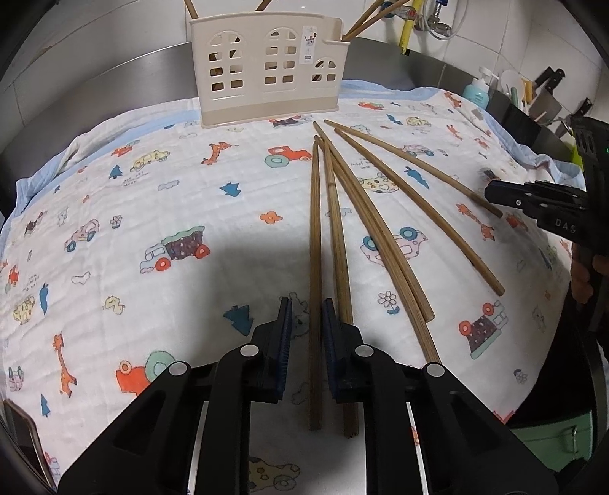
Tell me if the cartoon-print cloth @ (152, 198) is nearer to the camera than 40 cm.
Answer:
yep
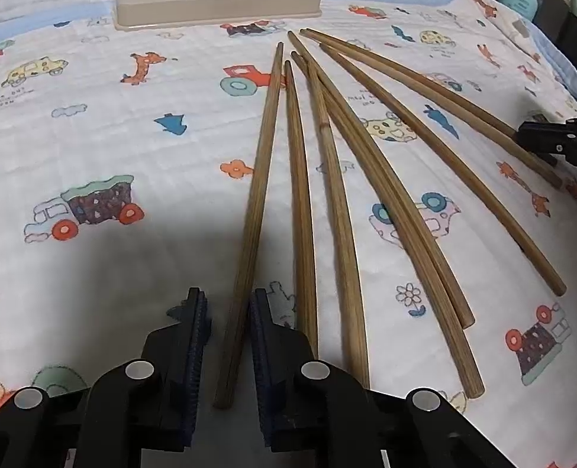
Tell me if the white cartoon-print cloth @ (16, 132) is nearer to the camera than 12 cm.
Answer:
nope
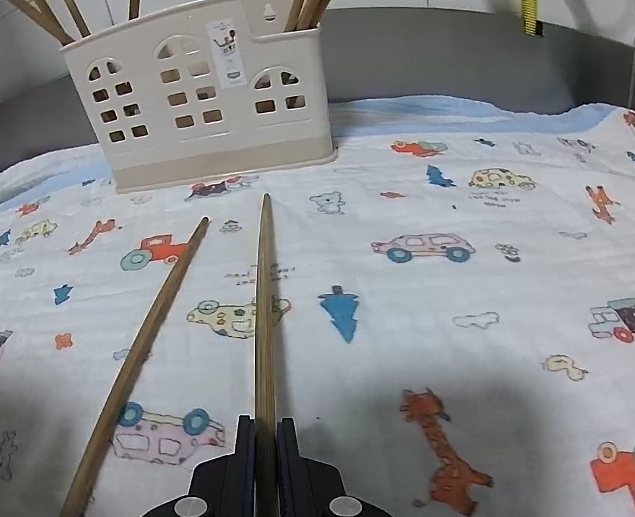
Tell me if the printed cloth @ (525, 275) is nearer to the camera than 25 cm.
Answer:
yep
